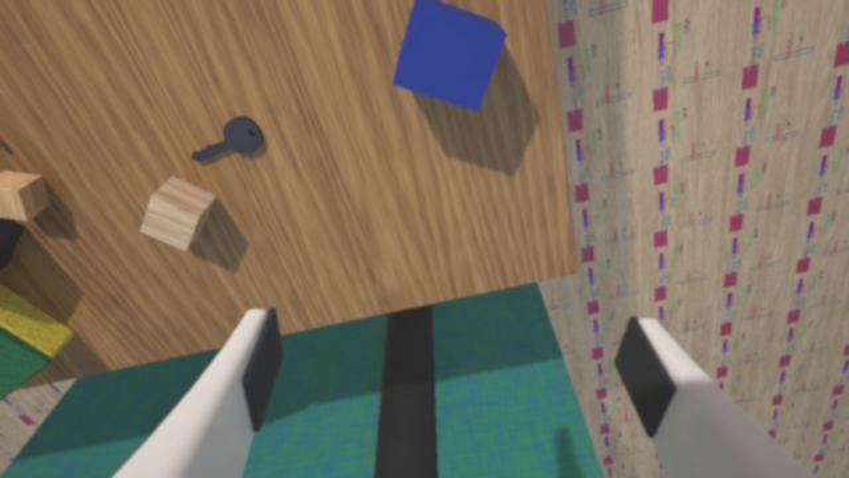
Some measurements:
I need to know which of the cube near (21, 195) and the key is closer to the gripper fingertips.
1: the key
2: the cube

1

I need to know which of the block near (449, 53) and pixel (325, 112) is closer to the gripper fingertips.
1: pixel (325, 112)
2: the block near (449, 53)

2

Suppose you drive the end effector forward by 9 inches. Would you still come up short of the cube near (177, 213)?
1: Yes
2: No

2

